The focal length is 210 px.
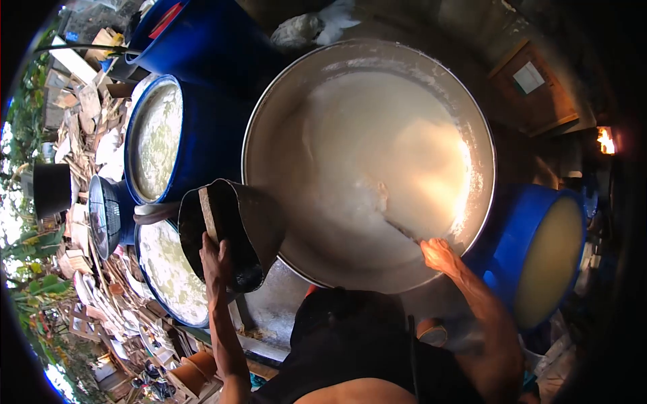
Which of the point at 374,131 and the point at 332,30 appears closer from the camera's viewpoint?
the point at 374,131

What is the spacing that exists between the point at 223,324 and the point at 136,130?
39.86 inches

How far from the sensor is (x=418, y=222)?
0.675m

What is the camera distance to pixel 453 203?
0.630 meters

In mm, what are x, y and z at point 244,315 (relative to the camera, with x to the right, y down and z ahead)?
(-598, 1038, 1595)

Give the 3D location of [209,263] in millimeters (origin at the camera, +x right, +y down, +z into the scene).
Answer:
(-226, 139, 408)

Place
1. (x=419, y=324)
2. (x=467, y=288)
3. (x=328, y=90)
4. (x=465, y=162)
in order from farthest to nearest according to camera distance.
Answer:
(x=419, y=324) > (x=328, y=90) > (x=465, y=162) > (x=467, y=288)

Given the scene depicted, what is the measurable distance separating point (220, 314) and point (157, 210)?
47.3 centimetres

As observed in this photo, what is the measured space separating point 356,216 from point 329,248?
0.503 feet

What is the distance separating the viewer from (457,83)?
42.6 centimetres

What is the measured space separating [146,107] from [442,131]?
52.78 inches

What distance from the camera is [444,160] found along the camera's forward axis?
63.1cm

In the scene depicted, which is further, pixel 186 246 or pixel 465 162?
pixel 465 162

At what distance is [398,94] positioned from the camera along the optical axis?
65.5 centimetres

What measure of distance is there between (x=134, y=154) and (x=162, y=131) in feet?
1.041

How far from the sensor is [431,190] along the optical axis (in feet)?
2.162

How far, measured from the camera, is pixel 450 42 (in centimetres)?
68.7

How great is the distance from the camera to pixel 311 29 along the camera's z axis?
1.076 meters

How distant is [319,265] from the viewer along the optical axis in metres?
0.660

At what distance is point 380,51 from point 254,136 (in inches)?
20.15

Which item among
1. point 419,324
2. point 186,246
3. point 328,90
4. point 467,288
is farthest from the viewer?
point 419,324

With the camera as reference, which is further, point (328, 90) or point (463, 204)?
point (328, 90)

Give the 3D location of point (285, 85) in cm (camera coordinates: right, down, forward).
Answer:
(-8.3, -37.8, 59.0)
